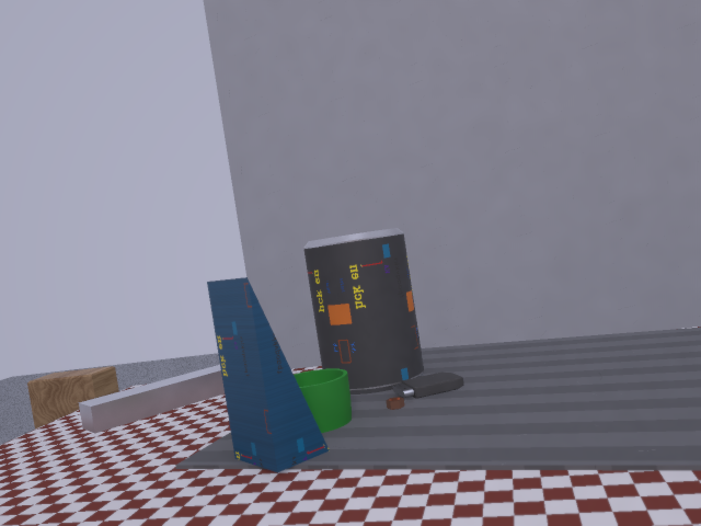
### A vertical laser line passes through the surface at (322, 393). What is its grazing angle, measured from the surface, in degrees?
1

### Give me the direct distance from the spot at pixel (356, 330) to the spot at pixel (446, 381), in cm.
6.9

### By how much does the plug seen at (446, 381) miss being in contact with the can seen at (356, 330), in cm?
0.7

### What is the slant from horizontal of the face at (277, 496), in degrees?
0

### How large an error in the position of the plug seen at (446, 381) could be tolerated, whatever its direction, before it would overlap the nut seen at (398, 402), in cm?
0.9

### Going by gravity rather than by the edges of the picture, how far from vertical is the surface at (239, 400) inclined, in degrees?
0

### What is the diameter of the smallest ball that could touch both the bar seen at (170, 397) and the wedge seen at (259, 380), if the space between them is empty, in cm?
16.4

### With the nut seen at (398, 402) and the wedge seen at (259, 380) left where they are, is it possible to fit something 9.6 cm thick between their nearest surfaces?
Nope.

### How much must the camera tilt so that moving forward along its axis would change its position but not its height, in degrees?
2

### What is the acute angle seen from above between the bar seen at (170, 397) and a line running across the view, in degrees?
41

